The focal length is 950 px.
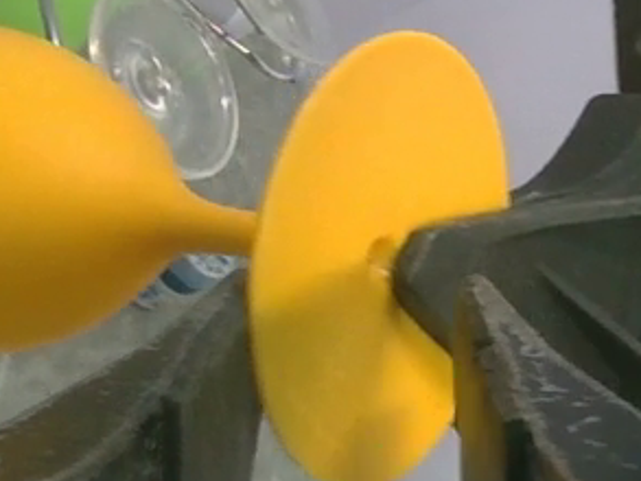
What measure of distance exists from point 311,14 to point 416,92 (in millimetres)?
280

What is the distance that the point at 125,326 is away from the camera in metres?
0.74

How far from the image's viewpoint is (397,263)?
0.16 m

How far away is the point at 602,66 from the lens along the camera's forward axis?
0.92 meters

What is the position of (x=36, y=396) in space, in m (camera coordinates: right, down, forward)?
(-0.187, 0.103, 0.652)

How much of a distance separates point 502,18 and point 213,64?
718mm

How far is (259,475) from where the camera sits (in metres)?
0.80

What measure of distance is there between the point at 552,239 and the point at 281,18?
0.24 m

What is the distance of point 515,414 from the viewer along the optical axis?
0.289 feet

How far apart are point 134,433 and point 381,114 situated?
0.07m

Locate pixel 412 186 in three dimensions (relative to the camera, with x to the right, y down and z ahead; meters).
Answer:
(0.016, -0.009, 0.155)

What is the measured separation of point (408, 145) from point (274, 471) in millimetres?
703

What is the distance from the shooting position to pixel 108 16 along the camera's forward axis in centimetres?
28.9

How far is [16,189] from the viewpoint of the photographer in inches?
7.02

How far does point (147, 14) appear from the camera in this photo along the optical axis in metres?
0.31

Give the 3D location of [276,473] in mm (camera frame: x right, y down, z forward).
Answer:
(-34, 196, 820)

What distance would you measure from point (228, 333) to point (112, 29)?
194 mm

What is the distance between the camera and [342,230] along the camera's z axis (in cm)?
14.2
